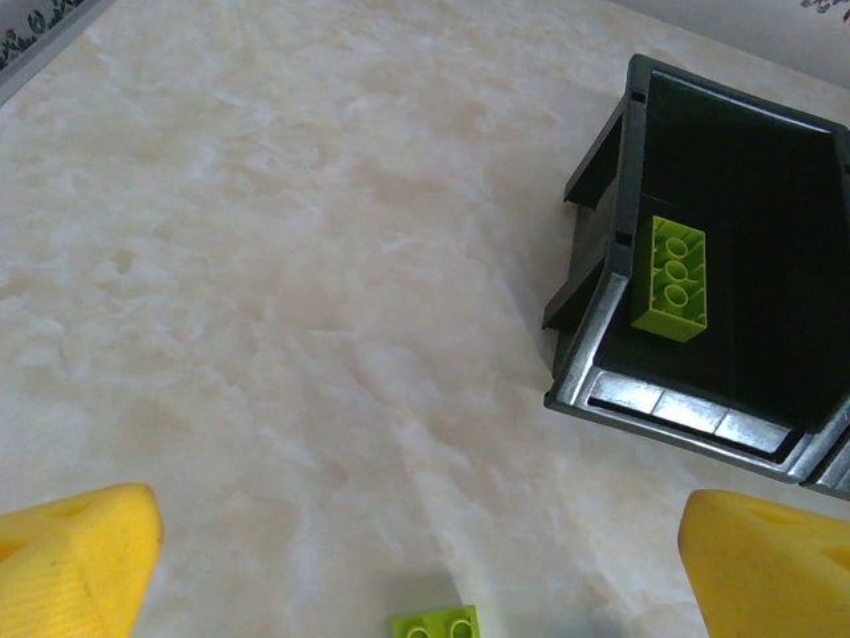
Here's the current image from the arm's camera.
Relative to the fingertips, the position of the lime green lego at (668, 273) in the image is higher.
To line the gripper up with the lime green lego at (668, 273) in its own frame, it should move 135 millimeters to the right and 28 millimeters down.
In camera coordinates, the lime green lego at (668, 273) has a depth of 283 millimeters.
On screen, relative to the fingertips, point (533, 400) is higher.
